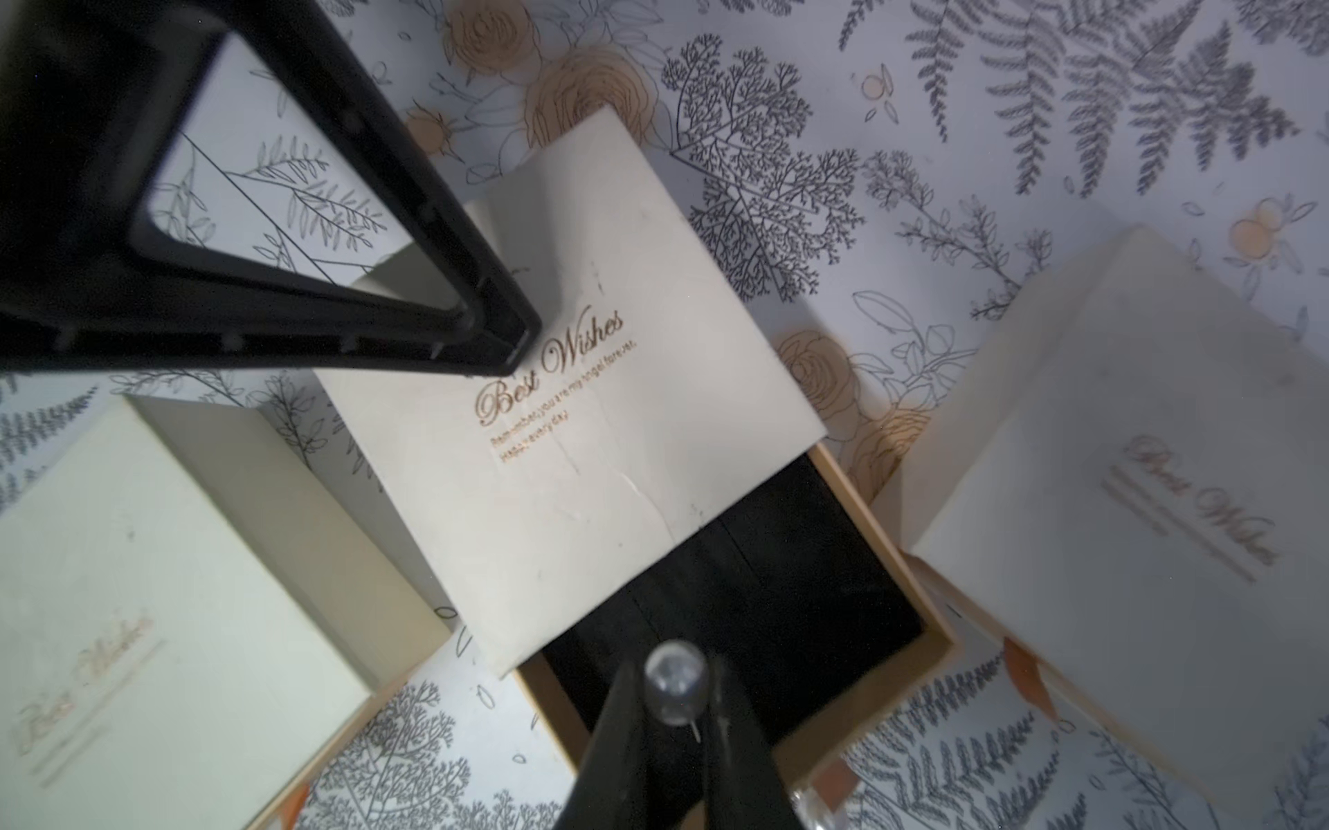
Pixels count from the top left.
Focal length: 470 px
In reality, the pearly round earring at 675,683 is 0.5 inches wide.
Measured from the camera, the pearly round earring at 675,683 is 3.4 inches away.
